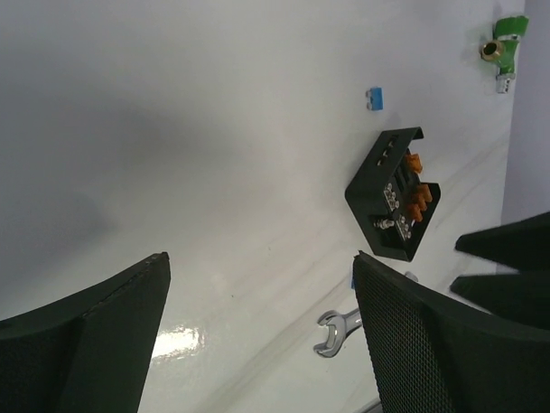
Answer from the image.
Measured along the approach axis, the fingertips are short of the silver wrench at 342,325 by 3.4 cm.
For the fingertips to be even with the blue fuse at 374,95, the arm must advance 18.8 cm.
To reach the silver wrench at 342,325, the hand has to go right.
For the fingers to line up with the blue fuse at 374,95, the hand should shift 10.3 cm to the right.
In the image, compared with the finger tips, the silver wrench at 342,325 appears lower.
